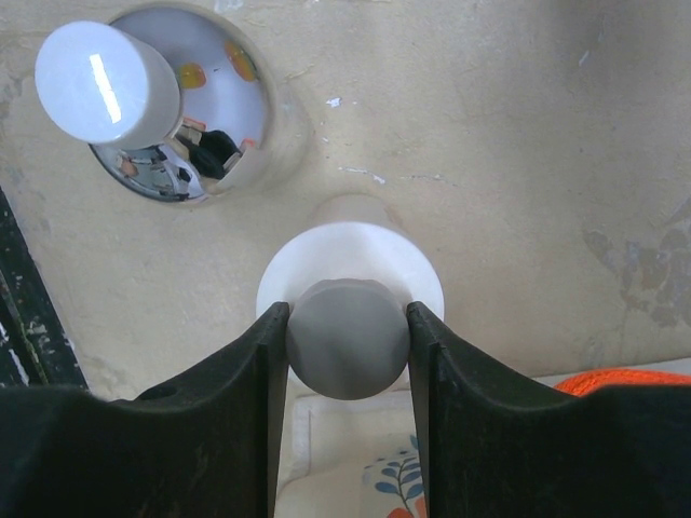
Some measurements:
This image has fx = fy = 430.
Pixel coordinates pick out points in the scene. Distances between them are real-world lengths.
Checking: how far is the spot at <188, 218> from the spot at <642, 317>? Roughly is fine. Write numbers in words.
Thirty-one centimetres.
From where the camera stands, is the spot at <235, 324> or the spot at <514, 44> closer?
The spot at <514, 44>.
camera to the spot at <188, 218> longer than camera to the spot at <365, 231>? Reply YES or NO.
YES.
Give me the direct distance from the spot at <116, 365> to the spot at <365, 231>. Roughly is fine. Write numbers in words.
Twenty-five centimetres.
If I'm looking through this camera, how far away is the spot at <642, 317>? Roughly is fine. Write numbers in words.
Twenty-nine centimetres.
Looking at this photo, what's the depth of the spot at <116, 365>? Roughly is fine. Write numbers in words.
Thirty centimetres.
